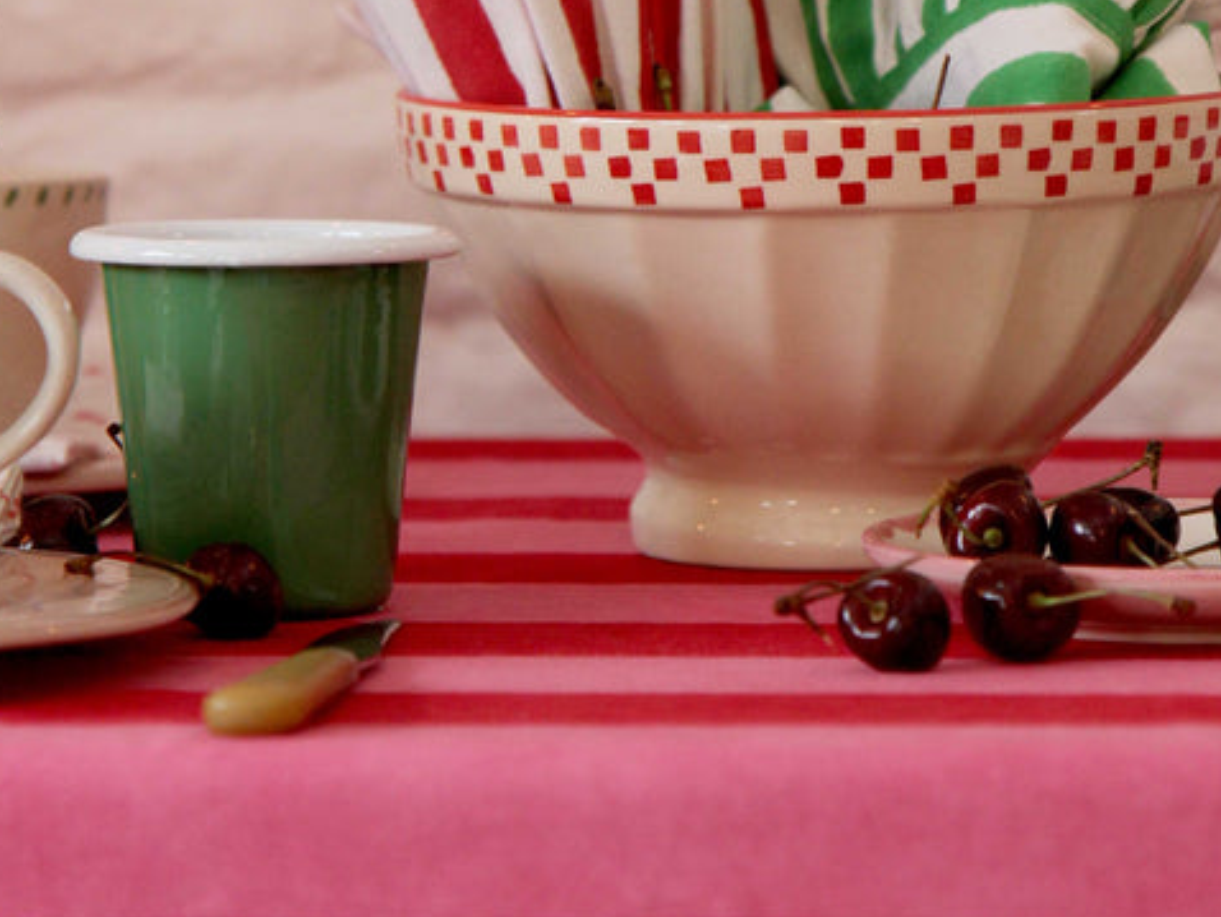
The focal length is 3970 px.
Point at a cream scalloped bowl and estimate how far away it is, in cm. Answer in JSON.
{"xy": [831, 287], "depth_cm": 98.3}
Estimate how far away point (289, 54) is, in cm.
133.4
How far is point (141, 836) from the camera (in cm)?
80.0
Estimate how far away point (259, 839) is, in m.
0.800
